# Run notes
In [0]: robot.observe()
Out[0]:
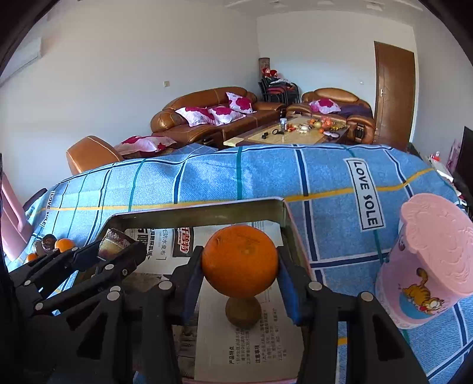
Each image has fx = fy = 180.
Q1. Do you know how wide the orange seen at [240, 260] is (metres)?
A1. It's about 0.043 meters across.

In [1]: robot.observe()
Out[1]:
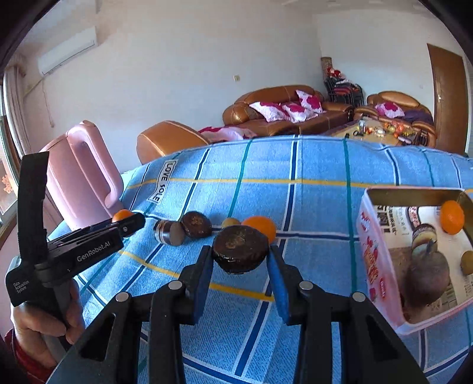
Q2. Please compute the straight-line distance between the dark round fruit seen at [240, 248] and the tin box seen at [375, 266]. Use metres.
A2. Straight line: 0.115 meters.

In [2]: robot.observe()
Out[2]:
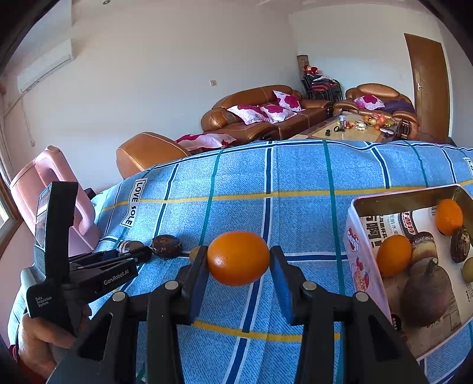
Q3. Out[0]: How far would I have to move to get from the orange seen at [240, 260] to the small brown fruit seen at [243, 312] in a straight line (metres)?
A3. Just about 0.052 meters.

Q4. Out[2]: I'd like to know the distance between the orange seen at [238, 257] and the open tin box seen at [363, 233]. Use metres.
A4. That's roughly 0.095 meters.

